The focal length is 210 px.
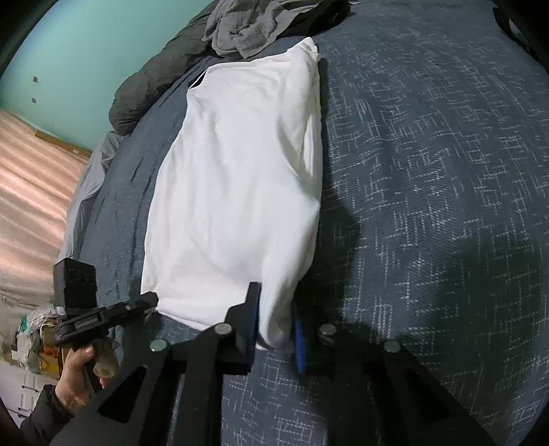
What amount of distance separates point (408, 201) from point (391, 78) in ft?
0.396

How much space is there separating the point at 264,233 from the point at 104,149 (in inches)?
61.51

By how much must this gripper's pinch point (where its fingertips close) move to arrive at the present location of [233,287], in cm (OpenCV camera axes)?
(-2.9, -0.2, 1.4)

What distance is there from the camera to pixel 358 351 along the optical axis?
0.219 ft

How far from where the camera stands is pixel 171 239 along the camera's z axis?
0.200 meters

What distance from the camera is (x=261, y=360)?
0.121m

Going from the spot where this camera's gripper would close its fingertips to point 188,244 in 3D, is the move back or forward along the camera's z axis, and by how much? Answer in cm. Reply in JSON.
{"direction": "forward", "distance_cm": 4.4}

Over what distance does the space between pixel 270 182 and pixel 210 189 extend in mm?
63

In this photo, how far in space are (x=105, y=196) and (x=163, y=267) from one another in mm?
902

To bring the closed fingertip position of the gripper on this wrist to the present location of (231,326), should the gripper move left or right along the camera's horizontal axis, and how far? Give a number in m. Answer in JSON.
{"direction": "left", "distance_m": 0.019}

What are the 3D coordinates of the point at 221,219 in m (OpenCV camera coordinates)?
(-0.037, -0.013, 0.147)

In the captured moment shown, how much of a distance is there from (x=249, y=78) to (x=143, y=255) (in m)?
0.294

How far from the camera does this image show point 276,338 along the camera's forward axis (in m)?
0.102

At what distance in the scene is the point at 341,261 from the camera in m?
0.112

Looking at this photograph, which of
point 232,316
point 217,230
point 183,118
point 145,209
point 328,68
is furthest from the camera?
point 183,118

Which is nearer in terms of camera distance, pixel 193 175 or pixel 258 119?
pixel 258 119

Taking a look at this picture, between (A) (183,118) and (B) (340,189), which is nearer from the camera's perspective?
(B) (340,189)

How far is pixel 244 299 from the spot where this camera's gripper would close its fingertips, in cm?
2.2

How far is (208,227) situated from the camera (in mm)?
155

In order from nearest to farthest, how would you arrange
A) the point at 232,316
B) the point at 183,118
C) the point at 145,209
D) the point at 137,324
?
the point at 232,316 → the point at 137,324 → the point at 145,209 → the point at 183,118

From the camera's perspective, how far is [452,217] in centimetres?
7.8

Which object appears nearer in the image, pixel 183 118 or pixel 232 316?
pixel 232 316

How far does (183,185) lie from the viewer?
0.658 feet

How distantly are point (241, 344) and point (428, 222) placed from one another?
105 mm

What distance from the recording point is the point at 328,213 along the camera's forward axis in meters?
0.125

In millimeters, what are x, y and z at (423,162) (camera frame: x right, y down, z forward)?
(86, -43, 95)

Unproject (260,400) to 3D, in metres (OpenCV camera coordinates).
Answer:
(-0.009, 0.106, 0.109)
